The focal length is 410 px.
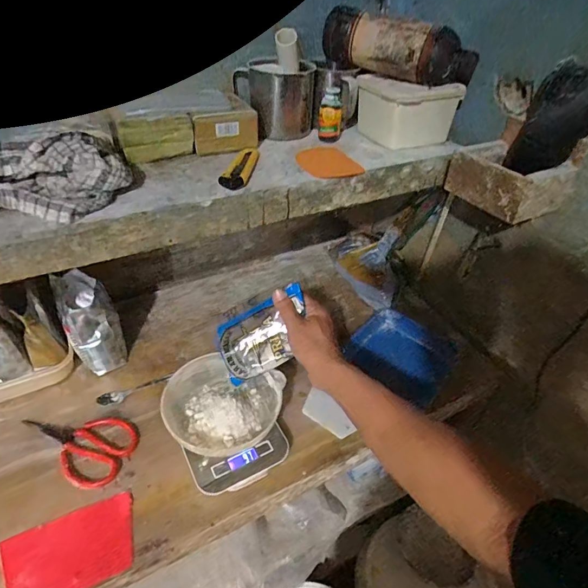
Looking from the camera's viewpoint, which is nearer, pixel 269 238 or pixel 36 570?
pixel 36 570

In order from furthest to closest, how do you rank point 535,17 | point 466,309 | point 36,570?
point 466,309, point 535,17, point 36,570

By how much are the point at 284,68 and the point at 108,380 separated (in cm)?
57.0

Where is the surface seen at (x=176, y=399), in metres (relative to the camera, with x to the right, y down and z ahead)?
(-0.176, 0.158, 0.618)

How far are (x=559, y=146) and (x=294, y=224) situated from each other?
541 millimetres

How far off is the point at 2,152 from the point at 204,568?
0.74 meters

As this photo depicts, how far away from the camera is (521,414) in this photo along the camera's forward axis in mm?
718

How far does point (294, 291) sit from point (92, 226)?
256 mm

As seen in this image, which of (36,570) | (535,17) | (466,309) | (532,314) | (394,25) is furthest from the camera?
(466,309)

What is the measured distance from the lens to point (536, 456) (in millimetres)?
704

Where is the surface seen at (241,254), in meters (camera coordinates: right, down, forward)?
(-0.115, -0.086, 0.909)

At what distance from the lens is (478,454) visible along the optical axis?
30.49 inches

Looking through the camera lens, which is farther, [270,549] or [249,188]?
[270,549]

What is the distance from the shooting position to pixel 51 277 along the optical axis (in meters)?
0.64

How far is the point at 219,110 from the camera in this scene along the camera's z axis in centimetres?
60.2

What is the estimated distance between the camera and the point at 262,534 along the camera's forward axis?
812mm

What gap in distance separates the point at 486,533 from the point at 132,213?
1.577ft

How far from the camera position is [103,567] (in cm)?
48.4

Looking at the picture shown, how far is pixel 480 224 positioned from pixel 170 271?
603mm

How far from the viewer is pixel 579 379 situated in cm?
63.8

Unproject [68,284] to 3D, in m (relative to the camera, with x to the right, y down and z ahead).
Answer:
(-0.360, -0.016, 0.656)

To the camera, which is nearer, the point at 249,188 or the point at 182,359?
the point at 249,188

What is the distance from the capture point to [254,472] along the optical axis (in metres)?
0.57
